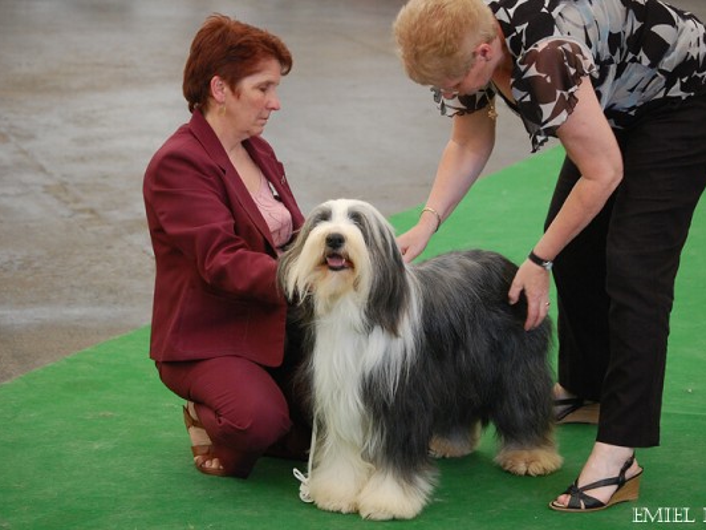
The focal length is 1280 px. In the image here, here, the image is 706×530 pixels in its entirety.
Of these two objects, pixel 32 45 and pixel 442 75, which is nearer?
pixel 442 75

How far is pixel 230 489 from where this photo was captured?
3395 mm

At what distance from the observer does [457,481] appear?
343 centimetres

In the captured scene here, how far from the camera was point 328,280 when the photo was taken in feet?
9.65

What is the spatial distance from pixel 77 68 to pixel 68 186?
3.33 meters

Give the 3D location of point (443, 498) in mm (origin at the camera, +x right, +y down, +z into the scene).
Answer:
(236, 607, 3312)

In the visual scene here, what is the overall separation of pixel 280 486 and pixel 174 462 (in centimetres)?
34

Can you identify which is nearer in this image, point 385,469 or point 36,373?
point 385,469

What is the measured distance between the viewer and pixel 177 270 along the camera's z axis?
3.46m

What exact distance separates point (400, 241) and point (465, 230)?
2561 millimetres

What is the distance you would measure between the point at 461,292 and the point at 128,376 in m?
1.48

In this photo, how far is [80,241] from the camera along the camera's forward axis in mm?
5922

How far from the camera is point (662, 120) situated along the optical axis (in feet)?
10.5

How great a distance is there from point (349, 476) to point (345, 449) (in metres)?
0.07

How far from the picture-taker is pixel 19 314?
16.3 ft

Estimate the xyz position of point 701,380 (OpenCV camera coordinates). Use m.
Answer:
(1.13, 0.37, 4.12)

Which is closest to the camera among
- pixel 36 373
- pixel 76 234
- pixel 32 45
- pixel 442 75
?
pixel 442 75

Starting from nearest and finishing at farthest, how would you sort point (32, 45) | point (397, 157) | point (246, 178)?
point (246, 178)
point (397, 157)
point (32, 45)

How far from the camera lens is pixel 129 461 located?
11.7 ft

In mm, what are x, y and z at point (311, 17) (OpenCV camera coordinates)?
(-422, -2495, 12905)

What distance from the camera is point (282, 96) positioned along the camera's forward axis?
9.24 metres

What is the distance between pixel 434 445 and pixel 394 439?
0.49 m

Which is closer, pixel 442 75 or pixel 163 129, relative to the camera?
pixel 442 75
